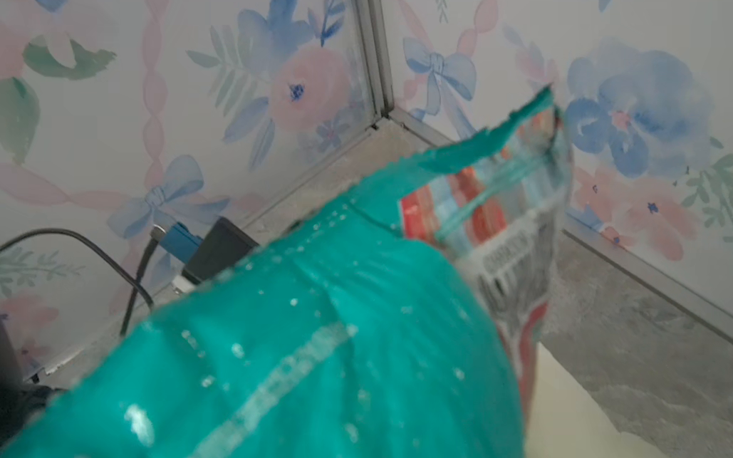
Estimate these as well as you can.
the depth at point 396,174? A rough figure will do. The depth of point 396,174 is 88 mm.
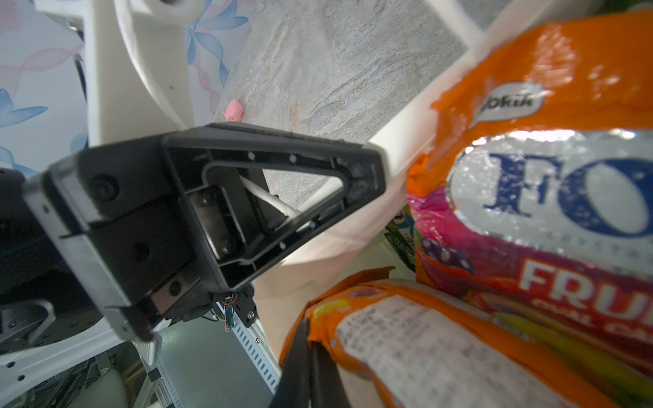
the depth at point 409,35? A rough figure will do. The depth of point 409,35 is 305 mm.
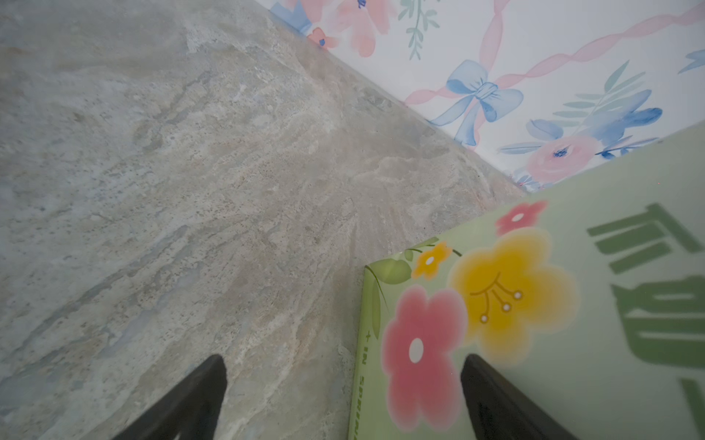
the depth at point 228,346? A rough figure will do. The depth of point 228,346 is 169 mm.
